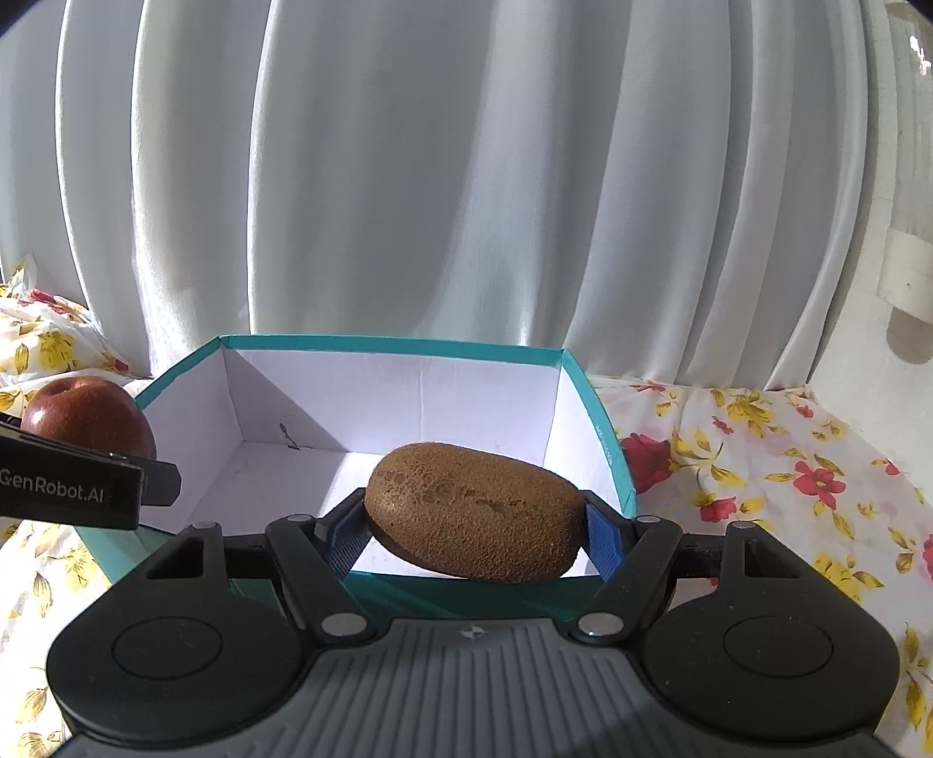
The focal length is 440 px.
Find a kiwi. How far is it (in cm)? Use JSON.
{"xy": [458, 511], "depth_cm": 11.4}
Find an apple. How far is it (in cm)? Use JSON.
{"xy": [102, 419], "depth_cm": 12.6}
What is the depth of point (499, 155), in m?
0.37
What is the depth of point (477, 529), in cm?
11.2
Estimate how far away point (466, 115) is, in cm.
35.5
